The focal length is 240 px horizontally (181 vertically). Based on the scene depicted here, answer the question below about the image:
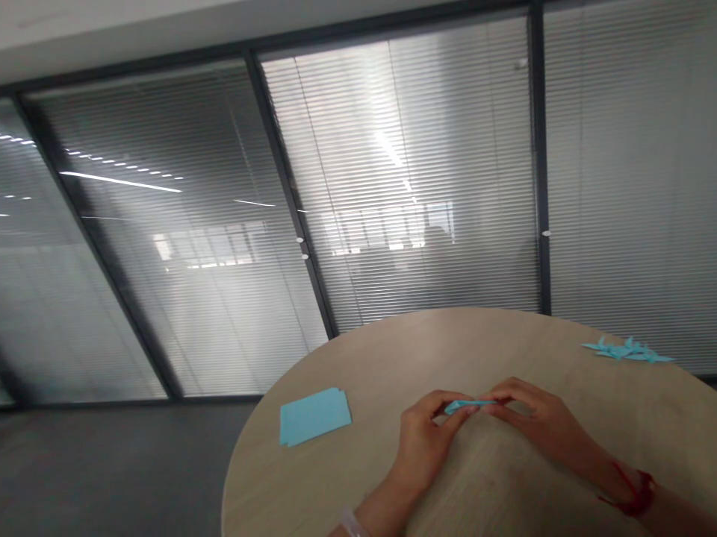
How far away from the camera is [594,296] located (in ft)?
2.85

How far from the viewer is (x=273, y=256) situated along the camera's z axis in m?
4.54

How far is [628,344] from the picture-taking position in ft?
1.40

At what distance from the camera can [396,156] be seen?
10.413 feet

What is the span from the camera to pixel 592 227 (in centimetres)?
85.4

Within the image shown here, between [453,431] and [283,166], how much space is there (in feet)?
4.32

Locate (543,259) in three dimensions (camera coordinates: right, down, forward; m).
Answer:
(0.835, -0.055, 0.932)

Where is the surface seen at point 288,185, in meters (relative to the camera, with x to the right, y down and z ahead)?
(-0.304, -0.503, 1.191)

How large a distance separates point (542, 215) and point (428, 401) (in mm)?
1096

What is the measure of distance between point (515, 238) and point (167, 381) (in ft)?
8.15

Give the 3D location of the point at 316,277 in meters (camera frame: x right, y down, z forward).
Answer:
(-0.198, 0.060, 1.272)

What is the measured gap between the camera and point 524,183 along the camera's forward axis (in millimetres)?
918

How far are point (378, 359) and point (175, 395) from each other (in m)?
2.10

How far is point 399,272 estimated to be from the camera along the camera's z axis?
6.521 feet

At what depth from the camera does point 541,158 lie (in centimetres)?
85.8

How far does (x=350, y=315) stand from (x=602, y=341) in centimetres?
111.2

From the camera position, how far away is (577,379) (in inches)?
15.01

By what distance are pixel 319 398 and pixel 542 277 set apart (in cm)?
108.2
